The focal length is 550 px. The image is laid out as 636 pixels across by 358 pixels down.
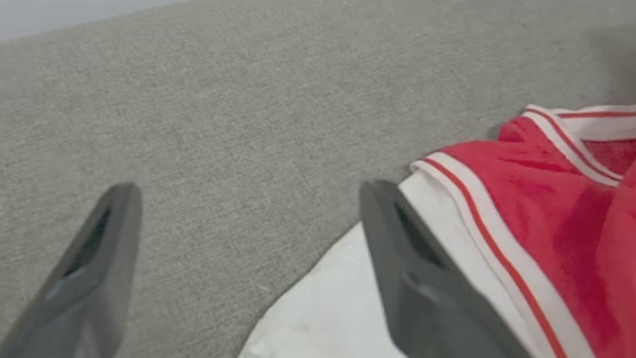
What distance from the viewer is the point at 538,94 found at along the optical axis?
13.33 inches

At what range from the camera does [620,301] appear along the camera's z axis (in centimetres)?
23.5

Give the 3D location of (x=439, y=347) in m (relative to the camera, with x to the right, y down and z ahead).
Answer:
(0.016, 0.022, 0.080)

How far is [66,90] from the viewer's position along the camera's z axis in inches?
11.35

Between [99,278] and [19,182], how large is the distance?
0.684 ft

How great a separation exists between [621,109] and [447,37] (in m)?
0.108

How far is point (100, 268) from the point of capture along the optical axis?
0.077 metres

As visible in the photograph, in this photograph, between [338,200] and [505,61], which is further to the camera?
[505,61]

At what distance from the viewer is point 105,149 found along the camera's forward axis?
27.0cm

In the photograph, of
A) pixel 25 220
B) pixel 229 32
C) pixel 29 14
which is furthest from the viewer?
pixel 29 14

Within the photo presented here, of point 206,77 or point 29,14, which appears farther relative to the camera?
point 29,14

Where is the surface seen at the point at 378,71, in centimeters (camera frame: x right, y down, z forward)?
(3.5, -6.4, 33.1)

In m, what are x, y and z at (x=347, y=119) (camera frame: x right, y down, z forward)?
(0.016, -0.032, 0.304)

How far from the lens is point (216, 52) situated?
1.054 ft

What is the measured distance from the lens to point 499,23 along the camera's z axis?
1.235ft

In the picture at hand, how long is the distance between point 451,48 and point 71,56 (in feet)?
0.759

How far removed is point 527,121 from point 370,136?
8.8cm

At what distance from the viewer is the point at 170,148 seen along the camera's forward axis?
27.6cm

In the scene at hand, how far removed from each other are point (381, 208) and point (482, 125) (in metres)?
0.235

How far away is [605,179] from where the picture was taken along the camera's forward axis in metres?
0.299

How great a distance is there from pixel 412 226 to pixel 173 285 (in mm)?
167

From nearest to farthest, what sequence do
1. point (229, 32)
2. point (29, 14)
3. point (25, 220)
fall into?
point (25, 220) → point (229, 32) → point (29, 14)
